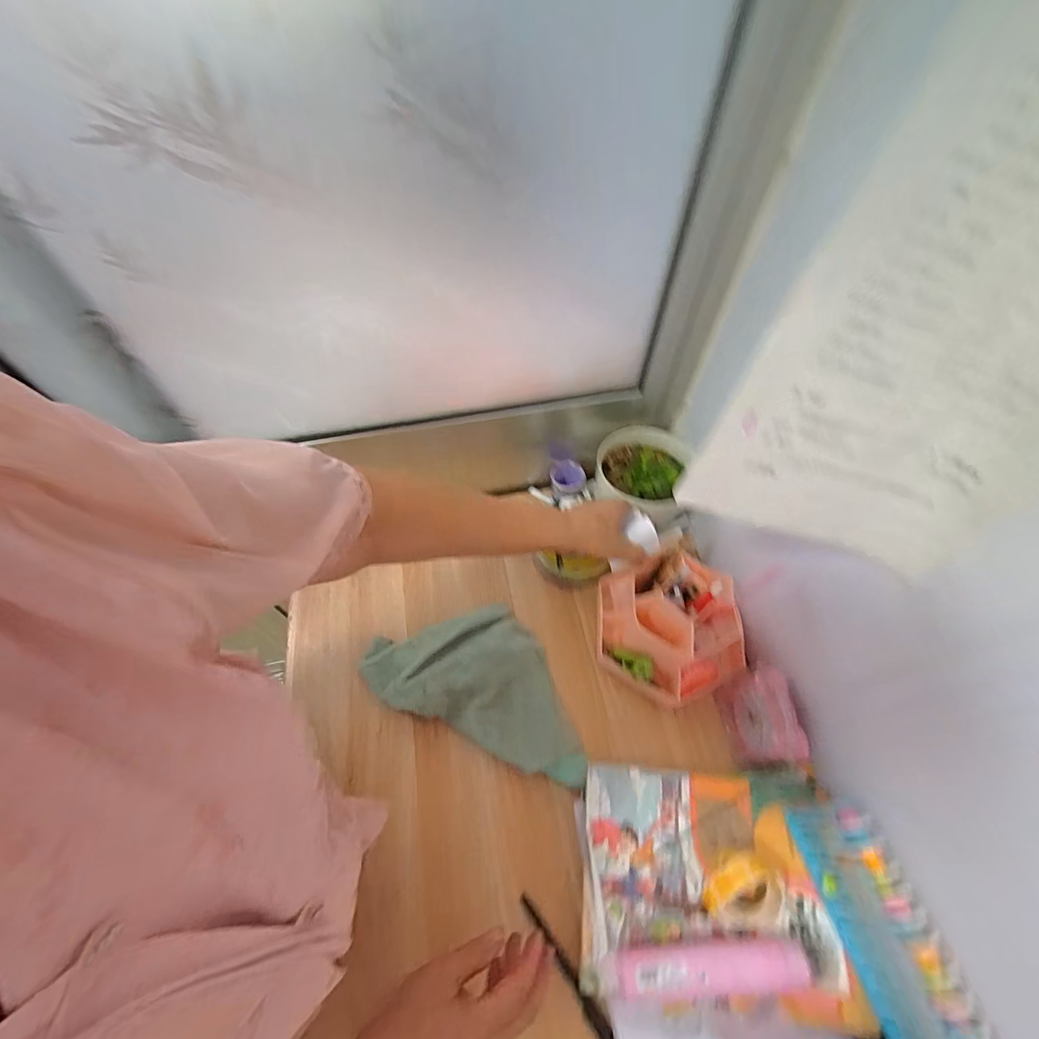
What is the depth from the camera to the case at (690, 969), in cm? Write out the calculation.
Opposite edges: (593, 978), (810, 964)
True size across the line of sight ≈ 19.5 cm
Size in pixels = √((810 − 593)² + (978 − 964)²) = 217 px
Focal length ≈ 460 px
Distance from the camera = focal length × true size ÷ size in pixels = 460 × 19.5 ÷ 217 = 41.3 cm
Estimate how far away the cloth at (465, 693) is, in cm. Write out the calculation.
Opposite edges: (360, 662), (587, 773)
True size across the line of sight ≈ 32.1 cm
Size in pixels = √((587 − 360)² + (773 − 662)²) = 253 px
Distance from the camera = focal length × true size ÷ size in pixels = 460 × 32.1 ÷ 253 = 58.4 cm
